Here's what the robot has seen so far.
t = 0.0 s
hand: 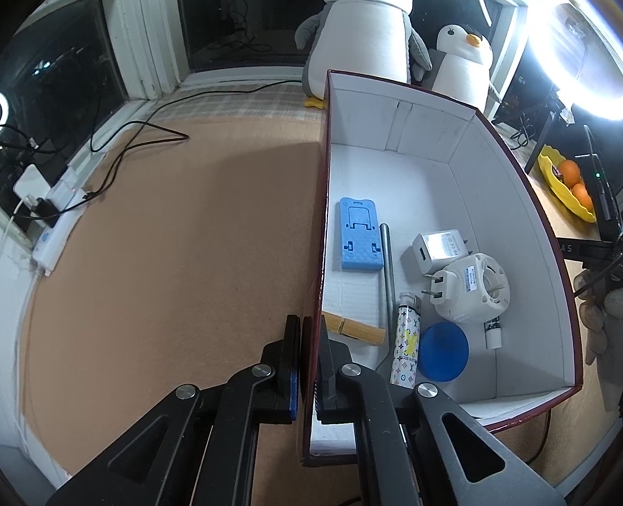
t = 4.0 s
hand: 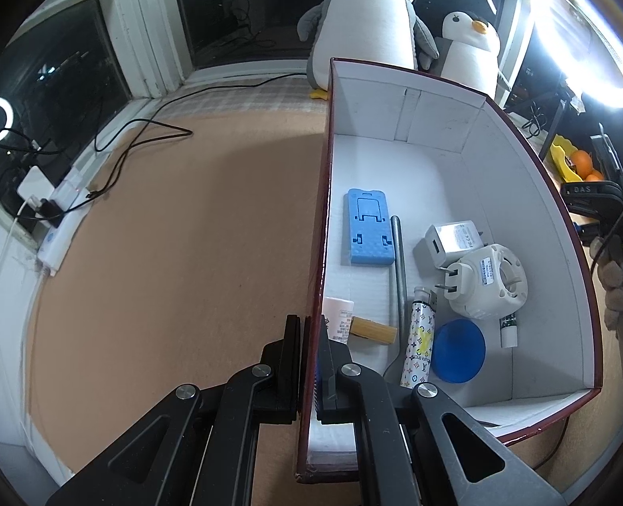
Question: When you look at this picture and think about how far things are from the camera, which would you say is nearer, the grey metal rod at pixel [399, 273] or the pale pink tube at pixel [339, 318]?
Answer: pale pink tube

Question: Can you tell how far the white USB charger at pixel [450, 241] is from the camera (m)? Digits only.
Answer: 0.184

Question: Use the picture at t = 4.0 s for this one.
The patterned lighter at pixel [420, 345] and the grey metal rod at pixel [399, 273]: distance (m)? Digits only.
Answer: 0.064

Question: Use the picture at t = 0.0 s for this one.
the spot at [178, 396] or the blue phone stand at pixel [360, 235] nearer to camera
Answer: spot at [178, 396]

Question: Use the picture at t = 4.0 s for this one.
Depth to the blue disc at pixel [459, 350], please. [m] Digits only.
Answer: 0.151

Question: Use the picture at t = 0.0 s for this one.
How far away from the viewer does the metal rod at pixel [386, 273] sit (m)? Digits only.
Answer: 0.211

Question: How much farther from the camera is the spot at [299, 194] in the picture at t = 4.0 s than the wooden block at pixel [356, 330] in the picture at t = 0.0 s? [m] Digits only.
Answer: 0.062

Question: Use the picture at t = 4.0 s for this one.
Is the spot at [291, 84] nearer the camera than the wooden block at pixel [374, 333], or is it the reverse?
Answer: wooden block at pixel [374, 333]

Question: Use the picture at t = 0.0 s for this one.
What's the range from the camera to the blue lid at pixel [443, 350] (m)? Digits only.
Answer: 0.167

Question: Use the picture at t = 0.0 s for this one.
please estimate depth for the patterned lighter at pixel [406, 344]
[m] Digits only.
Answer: 0.165

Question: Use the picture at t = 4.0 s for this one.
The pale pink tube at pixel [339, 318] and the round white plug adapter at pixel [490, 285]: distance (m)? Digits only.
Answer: 0.109

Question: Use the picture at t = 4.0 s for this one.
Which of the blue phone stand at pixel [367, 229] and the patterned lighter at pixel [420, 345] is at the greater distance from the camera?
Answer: blue phone stand

